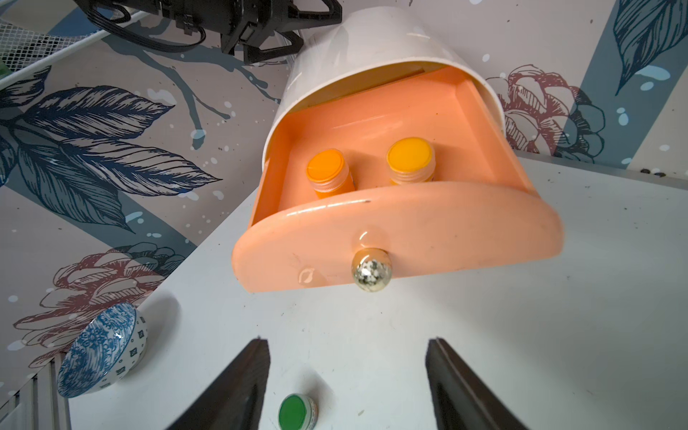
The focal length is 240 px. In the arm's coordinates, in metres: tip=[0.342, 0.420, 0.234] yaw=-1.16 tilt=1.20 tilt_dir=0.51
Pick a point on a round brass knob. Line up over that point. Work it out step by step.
Round brass knob: at (371, 273)
Going straight down, the gripper lands at: (401, 407)
Error right in the image ≈ 0.010 m (measured in the arm's xy plane; from this camera angle, the point appears left of the landing spot)
Error up in the image ≈ 0.036 m
Image right, in the arm's axes = (cos(yaw), sin(yaw)) = (cos(-1.16), sin(-1.16)) = (0.399, -0.917)
Image up, in the arm's axes = (-sin(yaw), cos(yaw)) = (0.917, 0.399)
Move = error right × image right + error up × image up = 0.010 × (0.399, -0.917) + 0.036 × (0.917, 0.399) = (0.037, 0.005) m
Goal = tip + move = (0.342, 0.420) + (0.037, 0.005) = (0.379, 0.425) m
Length of the move = √(0.037² + 0.005²) = 0.037 m
Lined up before the move (within 0.02 m)? 0.037 ≥ 0.02, so no
